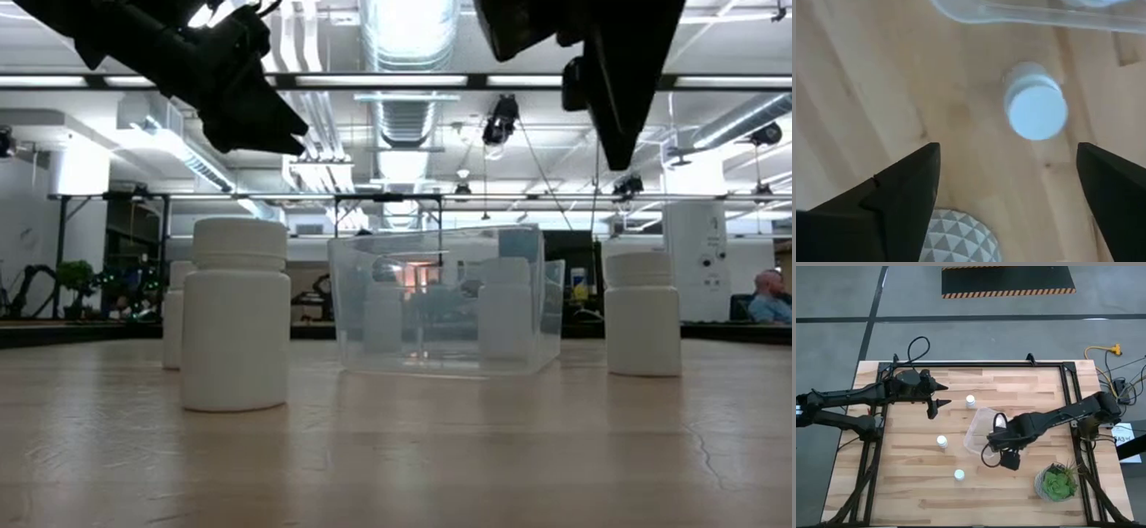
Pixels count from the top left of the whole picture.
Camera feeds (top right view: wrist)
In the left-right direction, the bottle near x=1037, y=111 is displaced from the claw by 2 centimeters to the right.
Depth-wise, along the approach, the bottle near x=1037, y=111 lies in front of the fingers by 7 centimeters.
